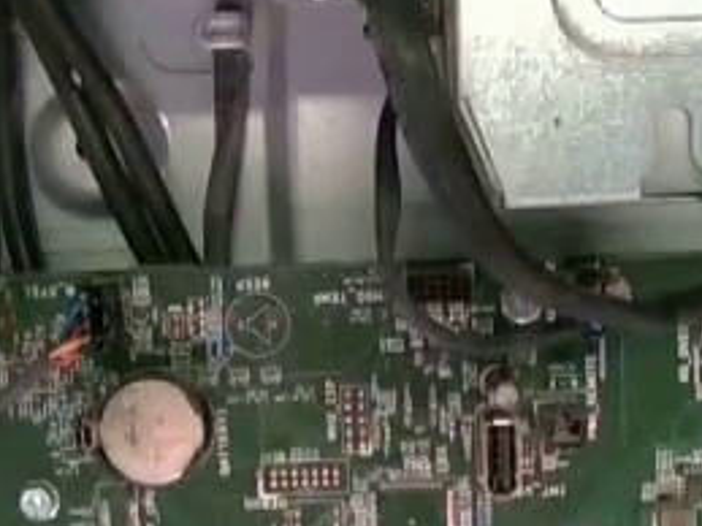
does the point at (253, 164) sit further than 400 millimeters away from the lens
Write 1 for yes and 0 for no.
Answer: 0
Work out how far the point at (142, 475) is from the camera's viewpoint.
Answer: About 20.2 centimeters.
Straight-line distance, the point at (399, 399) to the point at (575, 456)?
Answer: About 3.6 centimeters.
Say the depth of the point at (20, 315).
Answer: About 20.7 centimeters.
